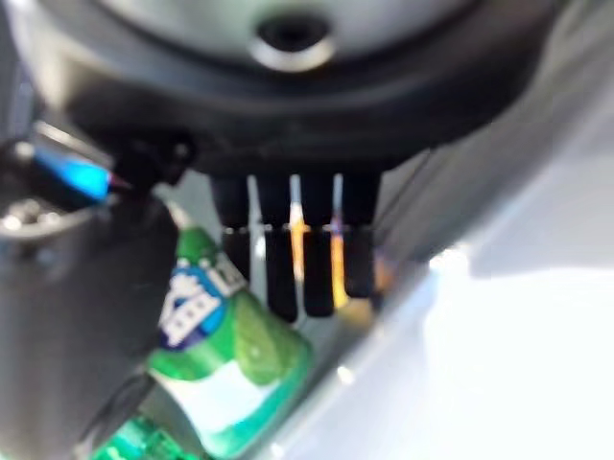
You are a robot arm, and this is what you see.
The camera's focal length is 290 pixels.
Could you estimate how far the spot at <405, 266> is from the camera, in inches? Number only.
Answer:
3.5
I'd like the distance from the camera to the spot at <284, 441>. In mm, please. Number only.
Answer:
69
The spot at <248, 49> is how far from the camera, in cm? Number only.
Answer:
4.1
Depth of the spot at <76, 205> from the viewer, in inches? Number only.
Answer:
2.2
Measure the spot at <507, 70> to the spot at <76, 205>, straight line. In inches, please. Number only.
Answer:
3.1
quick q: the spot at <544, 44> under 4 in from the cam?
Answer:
Yes
